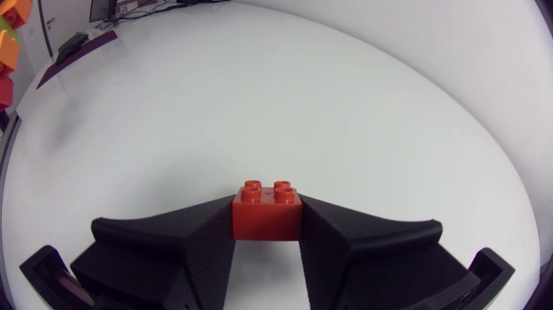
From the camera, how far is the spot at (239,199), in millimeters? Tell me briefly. The spot at (239,199) sits 100 mm from the camera.
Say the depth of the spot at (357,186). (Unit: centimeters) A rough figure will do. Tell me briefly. Measured from the camera, the spot at (357,186) is 16 cm away.
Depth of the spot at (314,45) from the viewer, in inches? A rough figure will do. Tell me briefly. The spot at (314,45) sits 14 in from the camera.
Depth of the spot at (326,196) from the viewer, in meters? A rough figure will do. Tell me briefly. Looking through the camera, the spot at (326,196) is about 0.16 m away.
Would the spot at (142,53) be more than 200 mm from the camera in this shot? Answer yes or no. Yes.
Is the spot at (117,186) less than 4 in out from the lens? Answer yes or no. No.
